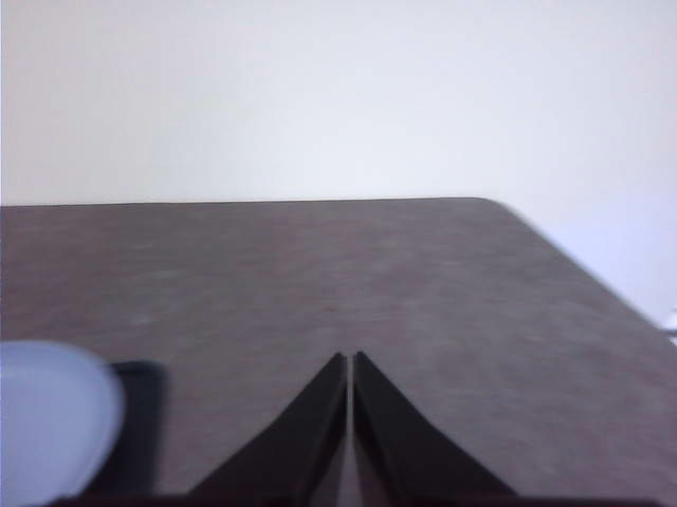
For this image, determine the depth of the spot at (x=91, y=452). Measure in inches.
around 13.0 inches

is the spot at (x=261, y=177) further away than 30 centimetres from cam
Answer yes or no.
yes

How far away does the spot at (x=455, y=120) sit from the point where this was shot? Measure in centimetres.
around 79.7 centimetres

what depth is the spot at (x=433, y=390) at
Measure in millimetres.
around 442 millimetres

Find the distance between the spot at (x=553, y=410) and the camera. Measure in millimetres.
around 437 millimetres

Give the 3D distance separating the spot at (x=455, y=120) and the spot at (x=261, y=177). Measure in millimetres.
around 333 millimetres

